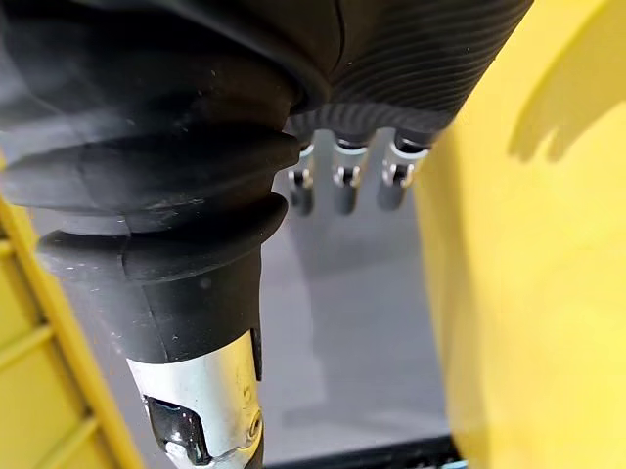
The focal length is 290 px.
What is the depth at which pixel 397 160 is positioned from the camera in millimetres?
146

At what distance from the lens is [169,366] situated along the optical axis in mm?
67

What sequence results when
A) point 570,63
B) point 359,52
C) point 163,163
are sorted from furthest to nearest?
point 570,63 > point 359,52 > point 163,163

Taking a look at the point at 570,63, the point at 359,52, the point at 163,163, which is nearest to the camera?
the point at 163,163

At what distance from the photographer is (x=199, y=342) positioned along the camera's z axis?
0.066m

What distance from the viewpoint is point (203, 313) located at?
64mm

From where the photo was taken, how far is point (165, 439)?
7.4 cm

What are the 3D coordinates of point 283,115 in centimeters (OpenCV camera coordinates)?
(-0.5, -2.8, 6.2)

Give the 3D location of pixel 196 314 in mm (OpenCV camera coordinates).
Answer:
(-23, 15, 63)

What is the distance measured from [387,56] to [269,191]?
4.5 cm

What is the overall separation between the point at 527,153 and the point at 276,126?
19.9 cm

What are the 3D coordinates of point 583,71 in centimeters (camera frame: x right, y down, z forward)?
(13.7, -8.6, 14.1)

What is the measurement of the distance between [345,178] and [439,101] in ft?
0.302

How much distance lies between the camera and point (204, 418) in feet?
0.241

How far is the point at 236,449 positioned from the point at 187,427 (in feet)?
0.061

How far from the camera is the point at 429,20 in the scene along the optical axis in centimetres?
6.5

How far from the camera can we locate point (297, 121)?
0.314ft

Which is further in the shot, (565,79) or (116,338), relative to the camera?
(565,79)

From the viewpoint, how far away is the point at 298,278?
52.3cm

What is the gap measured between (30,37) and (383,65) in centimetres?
7.1

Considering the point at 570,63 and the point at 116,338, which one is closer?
the point at 116,338

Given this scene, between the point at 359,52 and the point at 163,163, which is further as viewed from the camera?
the point at 359,52

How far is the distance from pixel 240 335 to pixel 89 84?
0.056 meters
